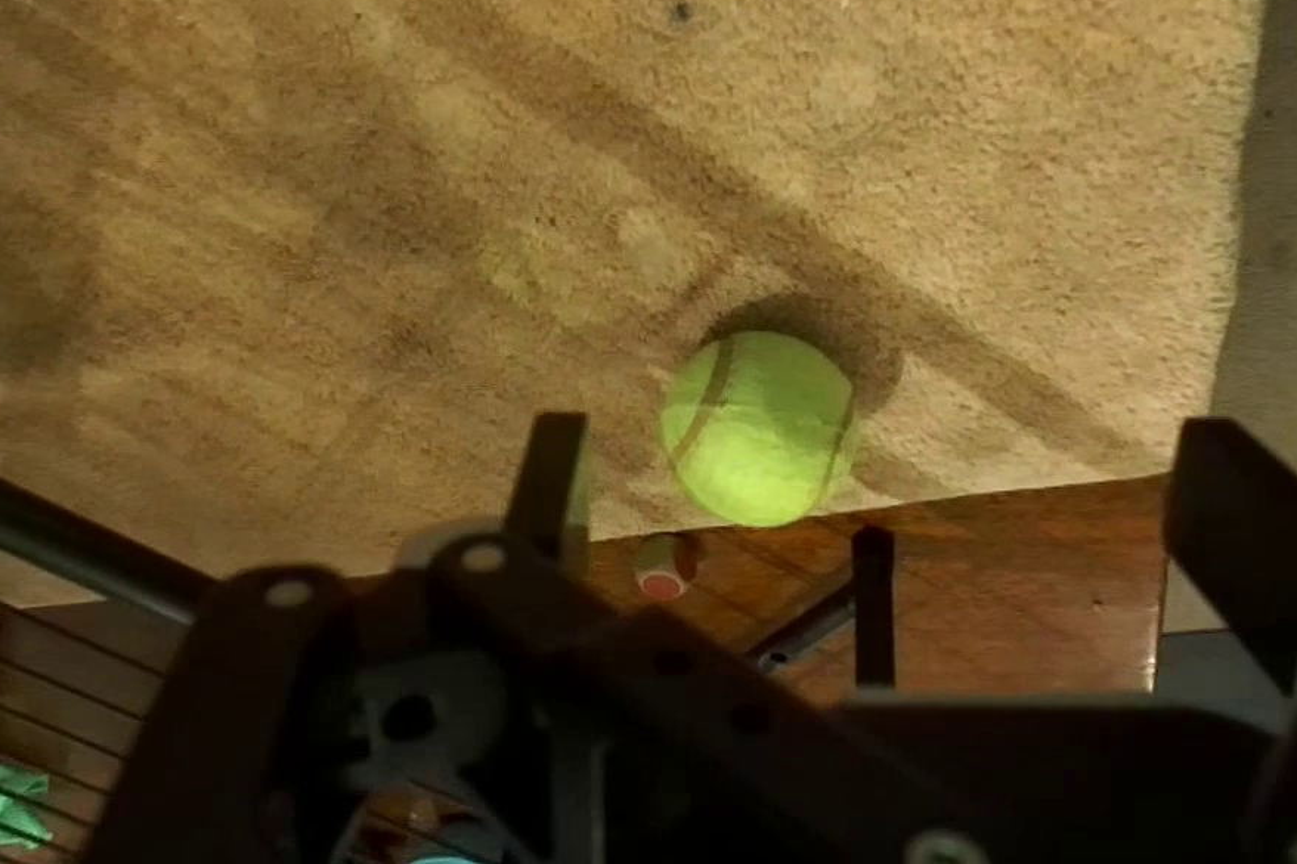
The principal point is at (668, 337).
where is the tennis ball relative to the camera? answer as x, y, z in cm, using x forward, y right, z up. 32.3, 2.6, -2.2
